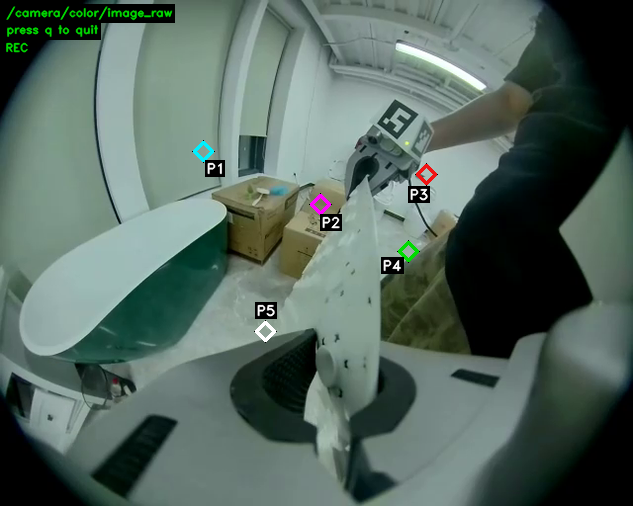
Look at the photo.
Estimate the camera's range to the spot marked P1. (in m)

~1.09 meters

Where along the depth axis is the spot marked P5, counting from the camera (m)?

~0.94 meters

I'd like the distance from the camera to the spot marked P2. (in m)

~1.37 meters

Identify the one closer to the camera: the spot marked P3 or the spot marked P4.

the spot marked P4

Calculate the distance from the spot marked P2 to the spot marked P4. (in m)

~2.01 meters

